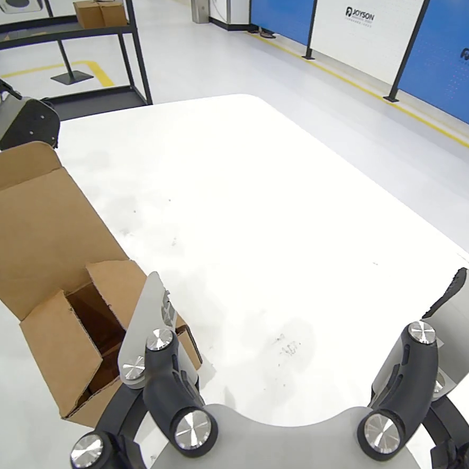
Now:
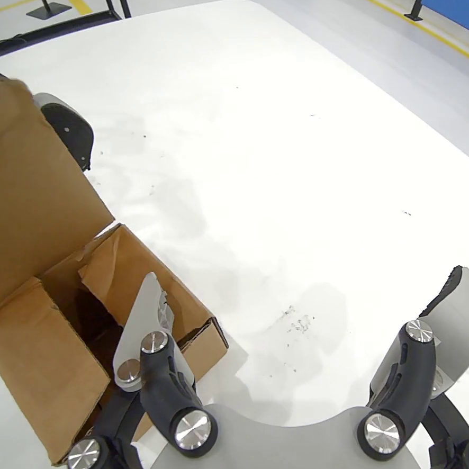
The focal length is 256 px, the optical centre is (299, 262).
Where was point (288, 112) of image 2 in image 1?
[283, 183]
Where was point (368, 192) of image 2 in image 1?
[345, 245]
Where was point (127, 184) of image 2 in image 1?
[154, 236]
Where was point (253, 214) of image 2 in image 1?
[253, 261]
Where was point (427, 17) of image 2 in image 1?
[403, 99]
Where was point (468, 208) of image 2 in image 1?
[426, 258]
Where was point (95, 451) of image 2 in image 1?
on the gripper
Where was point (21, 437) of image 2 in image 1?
[50, 439]
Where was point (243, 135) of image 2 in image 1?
[247, 200]
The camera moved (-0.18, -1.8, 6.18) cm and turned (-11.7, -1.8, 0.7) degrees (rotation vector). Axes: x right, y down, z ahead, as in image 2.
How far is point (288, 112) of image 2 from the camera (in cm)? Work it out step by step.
Match in image 1: (283, 183)
Lens distortion: too large to triangulate
Estimated depth ≈ 32.6 cm
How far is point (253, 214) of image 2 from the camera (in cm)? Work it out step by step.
Match in image 1: (253, 261)
Lens distortion: small
Without the rotation = (253, 261) rotated by (11.7, 1.8, -0.7) degrees = (260, 209)
Parallax in x = 260 - 253 = 7 px, too small to triangulate
Estimated depth ≈ 25.1 cm
